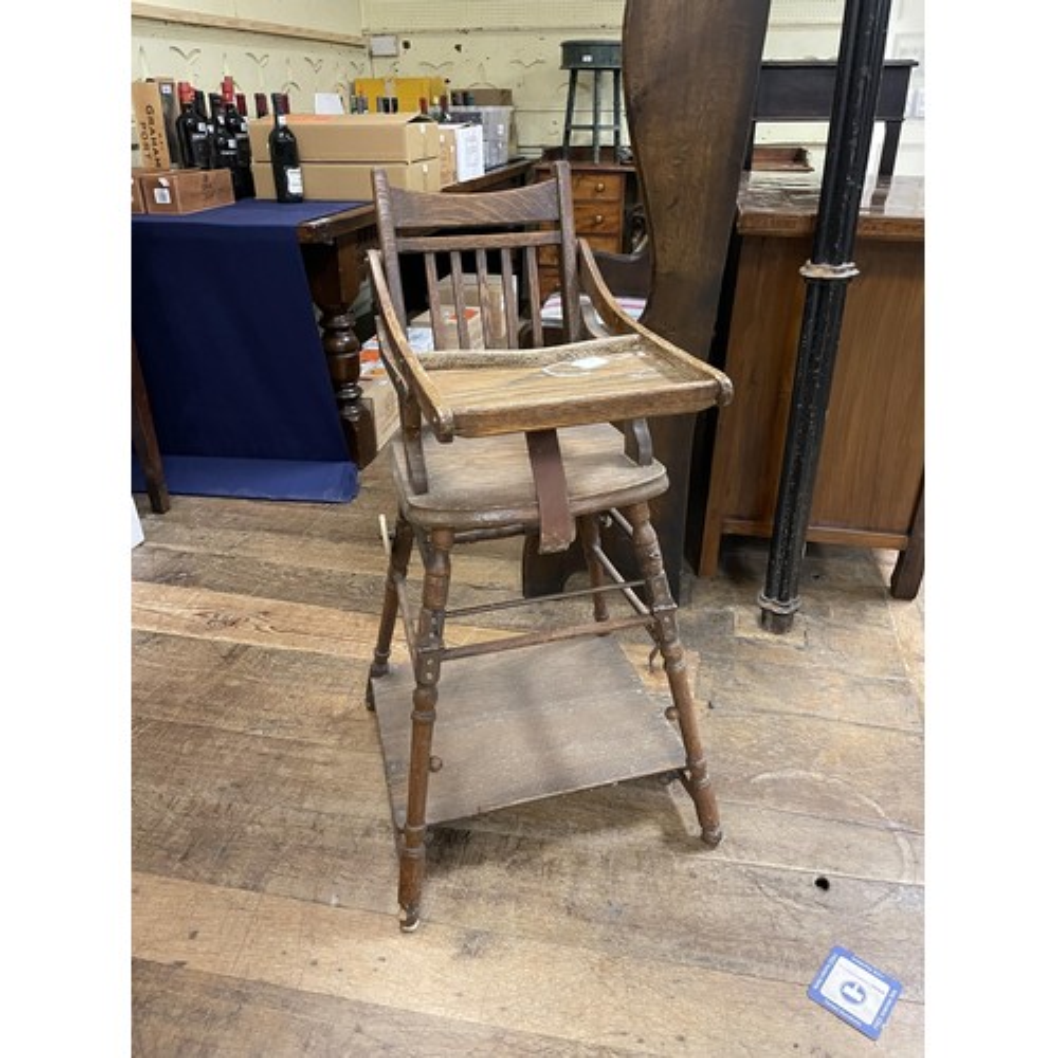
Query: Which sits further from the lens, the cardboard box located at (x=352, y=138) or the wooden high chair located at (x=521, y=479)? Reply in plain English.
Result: Looks like the cardboard box.
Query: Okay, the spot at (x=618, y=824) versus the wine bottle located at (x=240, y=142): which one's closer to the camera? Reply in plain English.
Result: The spot at (x=618, y=824), it seems.
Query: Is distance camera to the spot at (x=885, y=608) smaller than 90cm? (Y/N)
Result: N
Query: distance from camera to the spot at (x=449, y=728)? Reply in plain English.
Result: Estimated at 194cm.
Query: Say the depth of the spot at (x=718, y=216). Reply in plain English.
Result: Looks like 198cm.
